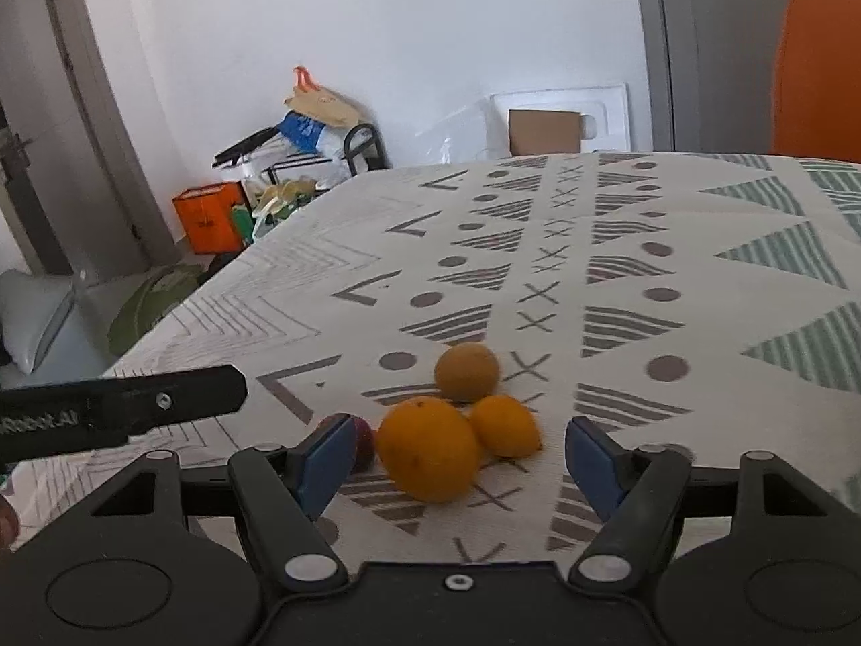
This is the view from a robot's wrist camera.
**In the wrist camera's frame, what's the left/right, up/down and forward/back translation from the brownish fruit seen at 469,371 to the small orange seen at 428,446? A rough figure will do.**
1 centimetre left, then 2 centimetres down, then 4 centimetres back

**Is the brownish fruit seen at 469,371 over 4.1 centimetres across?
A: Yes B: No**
B

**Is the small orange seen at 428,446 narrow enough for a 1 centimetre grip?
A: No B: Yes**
A

